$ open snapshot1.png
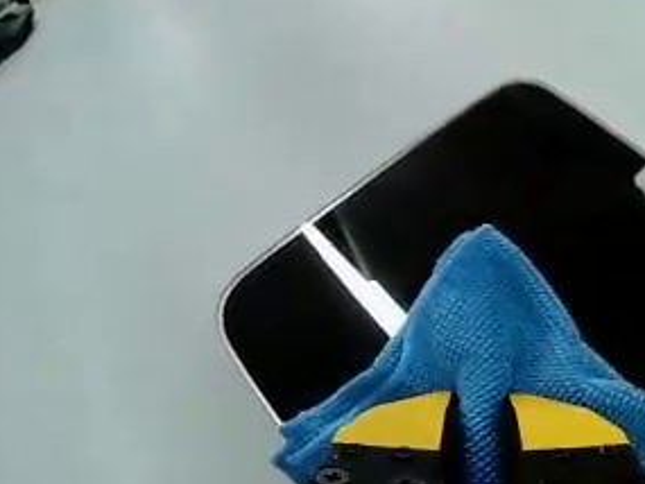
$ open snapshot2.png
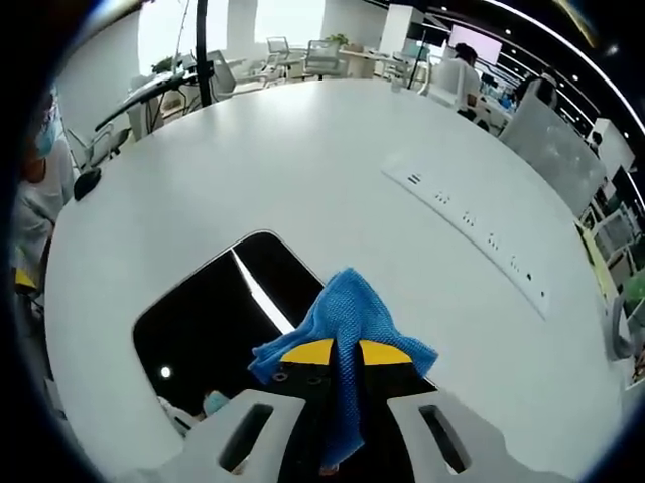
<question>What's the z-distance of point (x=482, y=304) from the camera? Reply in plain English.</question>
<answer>It's 162 millimeters away.</answer>
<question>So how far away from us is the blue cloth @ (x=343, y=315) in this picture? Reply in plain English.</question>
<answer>119 millimeters from the camera.</answer>
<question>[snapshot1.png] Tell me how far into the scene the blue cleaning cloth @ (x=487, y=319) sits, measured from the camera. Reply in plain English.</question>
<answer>Roughly 120 millimeters from the viewpoint.</answer>
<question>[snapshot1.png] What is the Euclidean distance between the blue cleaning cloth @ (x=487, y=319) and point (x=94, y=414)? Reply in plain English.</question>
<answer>Straight line: 160 millimeters.</answer>
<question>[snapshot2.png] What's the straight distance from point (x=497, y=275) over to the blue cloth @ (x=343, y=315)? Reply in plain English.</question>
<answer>About 188 millimeters, straight-line.</answer>
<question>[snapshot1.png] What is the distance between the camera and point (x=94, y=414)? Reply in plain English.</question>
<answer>The depth is 174 millimeters.</answer>
